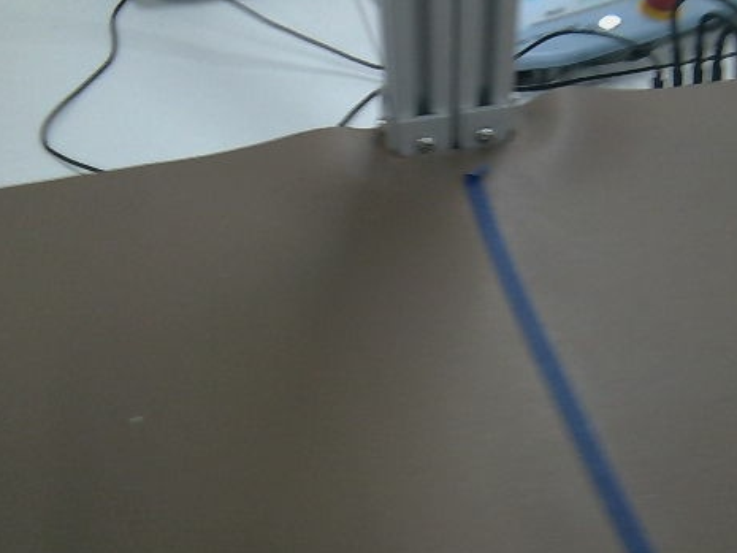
Operator: Work out how far the point at (406, 22) is from the point at (64, 411).
1: 218 mm
2: 466 mm
Robot: 1
Operator: Say the depth of the point at (236, 503).
1: 1108 mm
2: 260 mm
3: 2284 mm
4: 537 mm
Robot: 2
Operator: How much distance separates the camera from the point at (178, 290)?
1: 673 mm
2: 1407 mm
3: 322 mm
4: 2942 mm
Robot: 3
Operator: Estimate the distance between the camera and the point at (406, 22).
1: 683 mm
2: 333 mm
Robot: 2
Operator: i need the depth for the point at (449, 308)
1: 301 mm
2: 147 mm
Robot: 1
